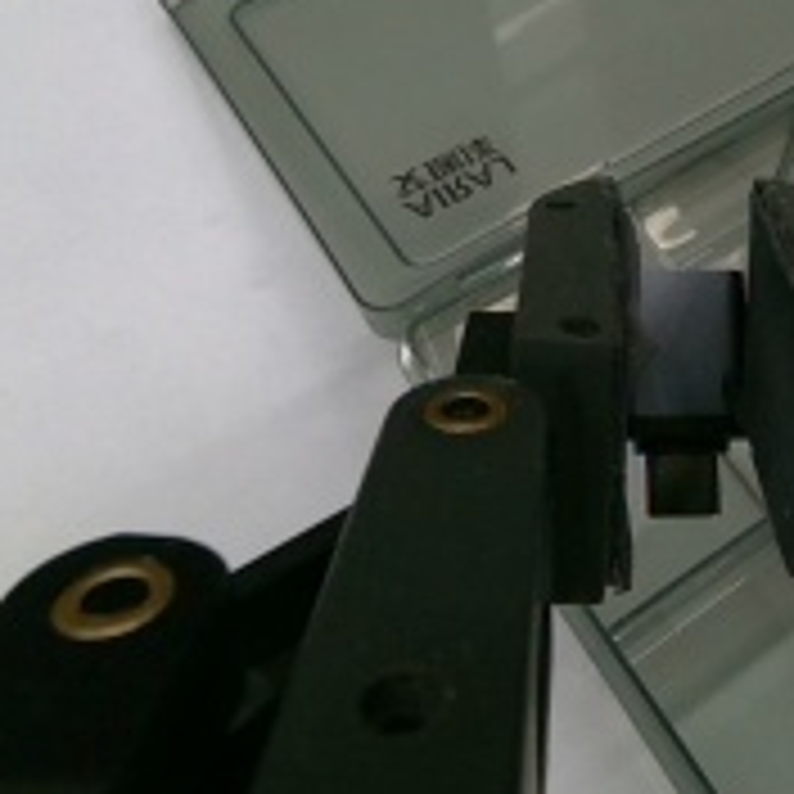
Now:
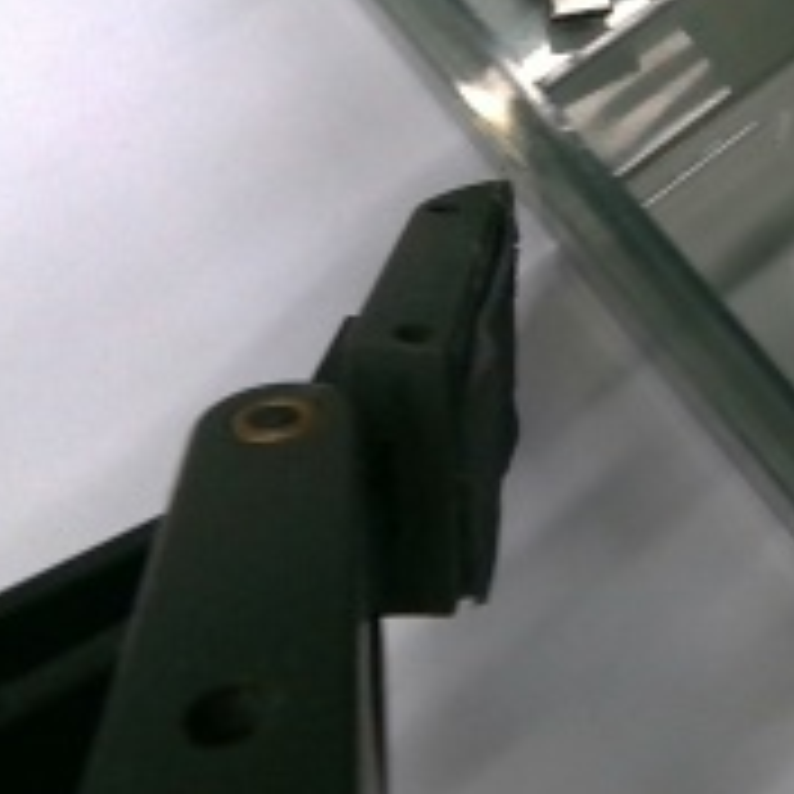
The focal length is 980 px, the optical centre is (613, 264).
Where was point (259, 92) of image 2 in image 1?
hidden
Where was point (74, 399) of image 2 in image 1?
hidden
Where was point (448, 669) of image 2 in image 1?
out of view
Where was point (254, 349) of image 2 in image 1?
hidden
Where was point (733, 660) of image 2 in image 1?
out of view
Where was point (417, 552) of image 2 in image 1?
on the gripper
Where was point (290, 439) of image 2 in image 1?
on the gripper
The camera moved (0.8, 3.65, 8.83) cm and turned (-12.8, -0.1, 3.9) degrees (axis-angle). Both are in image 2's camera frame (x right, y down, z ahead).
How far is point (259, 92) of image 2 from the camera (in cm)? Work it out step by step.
Same point in image 1: hidden, so can't triangulate
Estimated depth ≈ 11.8 cm
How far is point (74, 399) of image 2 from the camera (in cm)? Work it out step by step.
Same point in image 1: hidden, so can't triangulate
Estimated depth ≈ 10.7 cm
